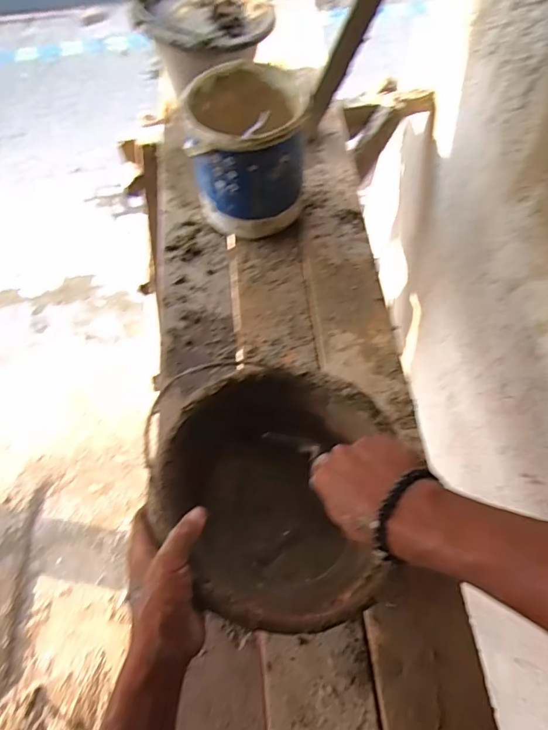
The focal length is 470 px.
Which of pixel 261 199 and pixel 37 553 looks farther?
pixel 37 553

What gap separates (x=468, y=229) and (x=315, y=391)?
2.272 feet

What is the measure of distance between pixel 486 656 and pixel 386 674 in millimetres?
825

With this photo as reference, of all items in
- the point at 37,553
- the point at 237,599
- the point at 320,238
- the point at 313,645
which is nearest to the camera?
the point at 237,599

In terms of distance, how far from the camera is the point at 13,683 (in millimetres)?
2220

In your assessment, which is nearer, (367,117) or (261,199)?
(261,199)

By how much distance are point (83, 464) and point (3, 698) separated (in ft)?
3.65

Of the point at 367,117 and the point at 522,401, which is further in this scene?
the point at 367,117

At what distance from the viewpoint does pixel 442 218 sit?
1.13 metres

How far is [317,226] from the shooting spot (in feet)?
2.63

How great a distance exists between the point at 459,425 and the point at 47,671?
2317mm

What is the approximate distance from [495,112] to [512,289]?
1.092 ft

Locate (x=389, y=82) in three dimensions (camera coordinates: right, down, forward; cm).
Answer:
(26.2, -64.4, 106.5)

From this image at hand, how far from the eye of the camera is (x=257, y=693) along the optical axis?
0.50m

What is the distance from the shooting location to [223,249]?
0.79 meters

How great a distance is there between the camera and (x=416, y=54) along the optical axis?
7.330 ft

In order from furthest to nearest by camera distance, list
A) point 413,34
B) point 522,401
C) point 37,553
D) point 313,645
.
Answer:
point 37,553
point 413,34
point 522,401
point 313,645

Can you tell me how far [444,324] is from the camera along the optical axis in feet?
3.94

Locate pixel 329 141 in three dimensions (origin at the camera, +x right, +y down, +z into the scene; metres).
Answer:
(0.106, -0.428, 0.898)

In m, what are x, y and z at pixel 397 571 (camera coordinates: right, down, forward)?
(0.141, 0.235, 0.532)

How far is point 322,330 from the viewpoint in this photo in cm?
70.7

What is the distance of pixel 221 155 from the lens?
65.9cm

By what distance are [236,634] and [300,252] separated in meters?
0.56
